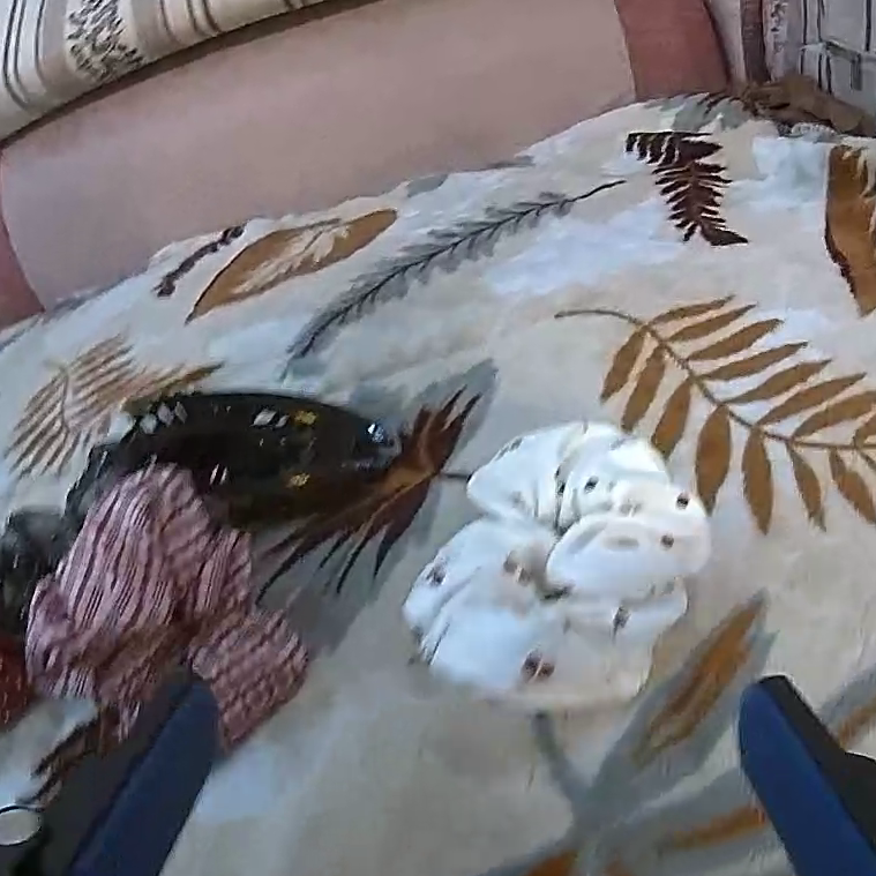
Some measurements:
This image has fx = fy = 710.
In a horizontally flipped copy of this photo, which side would the purple scrunchie located at (167, 599) be on compared with the white scrunchie located at (571, 564), right or left?
(A) right (B) left
Answer: (A)
Which half of the picture (left or right) would you mask so that the white scrunchie located at (571, 564) disappears?
(A) right (B) left
Answer: (A)
